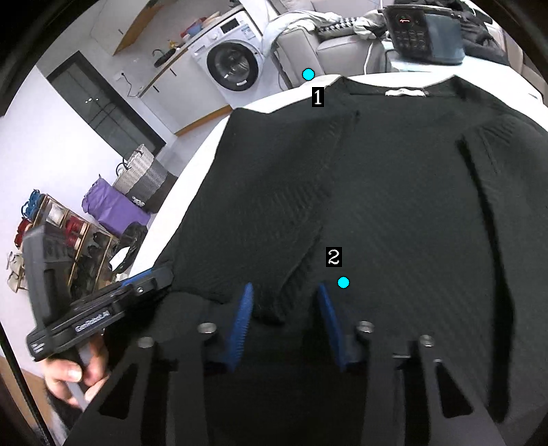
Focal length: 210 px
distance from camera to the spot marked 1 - 1.052 metres
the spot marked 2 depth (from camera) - 0.114 metres
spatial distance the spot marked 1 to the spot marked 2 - 1.432 metres
